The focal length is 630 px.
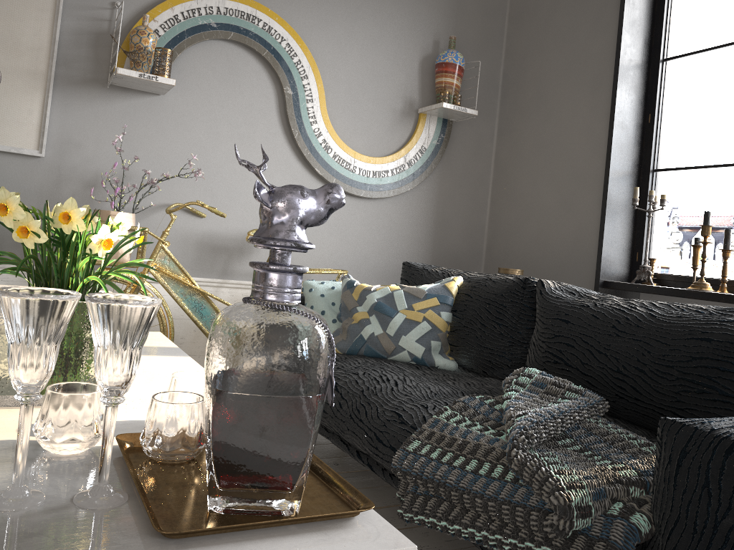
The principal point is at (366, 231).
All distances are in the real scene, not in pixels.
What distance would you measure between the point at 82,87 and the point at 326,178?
1303 mm

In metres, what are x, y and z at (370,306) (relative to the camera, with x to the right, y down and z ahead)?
(0.01, 0.29, 2.48)

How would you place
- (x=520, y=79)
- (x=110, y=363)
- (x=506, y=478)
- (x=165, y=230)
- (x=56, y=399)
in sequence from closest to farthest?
(x=110, y=363) < (x=56, y=399) < (x=506, y=478) < (x=165, y=230) < (x=520, y=79)

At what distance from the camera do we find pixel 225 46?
329 cm

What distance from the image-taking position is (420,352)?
2.35 meters

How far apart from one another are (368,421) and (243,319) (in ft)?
4.11

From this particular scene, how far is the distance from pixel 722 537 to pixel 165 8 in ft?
10.0

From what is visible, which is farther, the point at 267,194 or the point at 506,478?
the point at 506,478

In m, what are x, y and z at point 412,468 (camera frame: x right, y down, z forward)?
(0.11, 0.56, 1.51)

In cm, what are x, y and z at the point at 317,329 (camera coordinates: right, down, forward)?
(-6, 11, 72)

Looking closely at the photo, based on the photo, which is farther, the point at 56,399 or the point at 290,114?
the point at 290,114

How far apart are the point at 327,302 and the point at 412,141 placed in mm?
1453

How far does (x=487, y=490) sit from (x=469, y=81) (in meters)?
3.14

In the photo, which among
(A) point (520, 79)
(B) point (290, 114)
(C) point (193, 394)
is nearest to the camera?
(C) point (193, 394)

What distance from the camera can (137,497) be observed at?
0.72 meters

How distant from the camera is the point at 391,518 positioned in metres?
1.97

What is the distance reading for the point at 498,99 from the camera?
416 centimetres

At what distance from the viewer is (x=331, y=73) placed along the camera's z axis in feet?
11.7

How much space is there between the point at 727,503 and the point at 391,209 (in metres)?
2.88

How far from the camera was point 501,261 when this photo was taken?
13.0ft

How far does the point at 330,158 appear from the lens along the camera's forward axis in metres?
3.55

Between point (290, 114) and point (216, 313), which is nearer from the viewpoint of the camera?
point (216, 313)

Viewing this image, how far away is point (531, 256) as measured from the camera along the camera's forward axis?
374 centimetres
